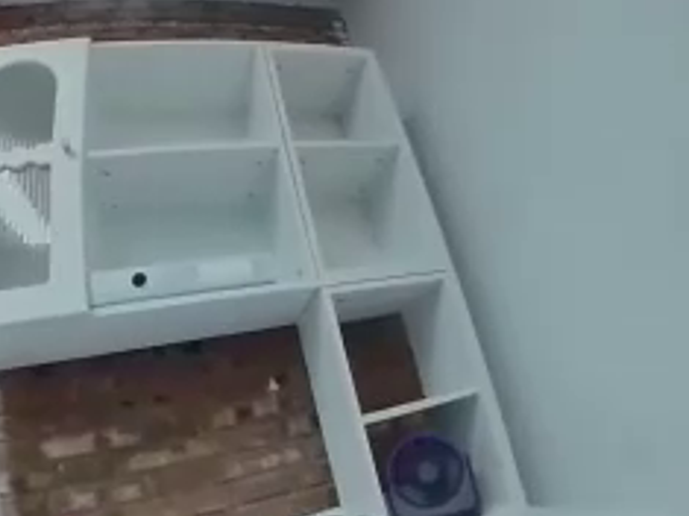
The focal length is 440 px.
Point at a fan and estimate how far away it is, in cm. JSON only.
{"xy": [429, 479], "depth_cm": 80.4}
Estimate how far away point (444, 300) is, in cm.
94.3
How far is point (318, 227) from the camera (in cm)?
116.6
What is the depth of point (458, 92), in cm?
104.4
